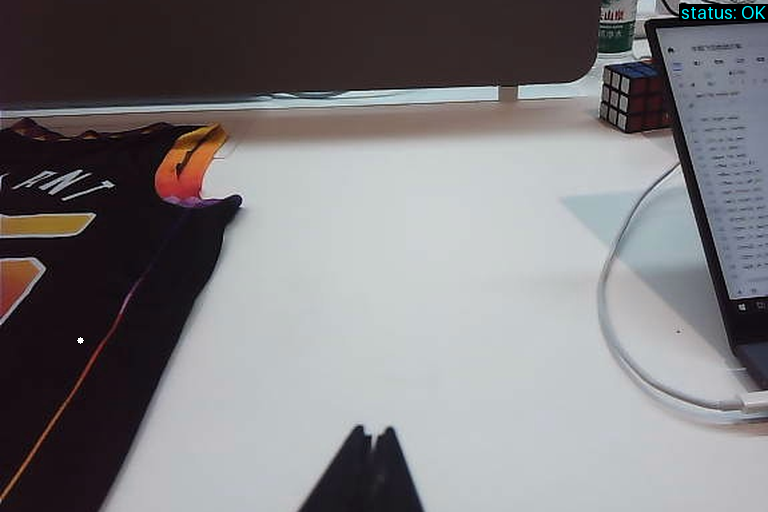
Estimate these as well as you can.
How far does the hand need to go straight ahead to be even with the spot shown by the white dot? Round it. Projected onto the approach axis, the distance from the fingertips to the spot shown by the white dot comes to 20 centimeters.
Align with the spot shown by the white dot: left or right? Compared with the jaws, the spot shown by the white dot is off to the left.
